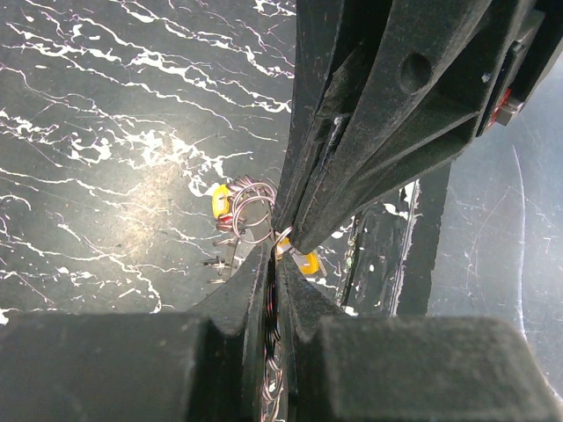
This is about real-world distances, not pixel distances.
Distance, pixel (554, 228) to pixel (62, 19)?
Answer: 78.3 cm
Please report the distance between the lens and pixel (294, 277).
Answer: 10.7 cm
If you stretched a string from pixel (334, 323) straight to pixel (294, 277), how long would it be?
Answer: 7.5 cm
